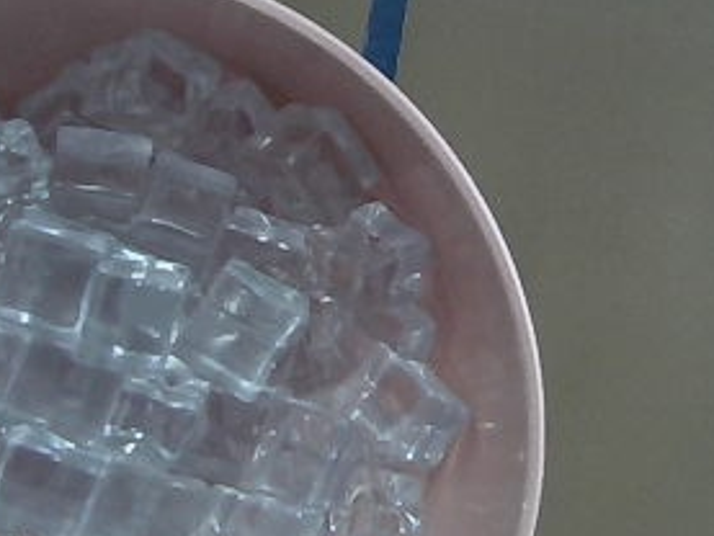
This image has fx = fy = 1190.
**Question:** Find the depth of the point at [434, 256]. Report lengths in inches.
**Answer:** 11.7 inches

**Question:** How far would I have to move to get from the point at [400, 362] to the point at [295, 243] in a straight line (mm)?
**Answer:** 40 millimetres

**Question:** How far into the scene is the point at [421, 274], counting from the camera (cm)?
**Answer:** 30.0 centimetres

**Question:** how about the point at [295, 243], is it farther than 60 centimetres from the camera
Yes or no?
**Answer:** no

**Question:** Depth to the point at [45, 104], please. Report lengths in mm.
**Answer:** 301 millimetres

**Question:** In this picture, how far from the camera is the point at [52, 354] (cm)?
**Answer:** 29.0 centimetres

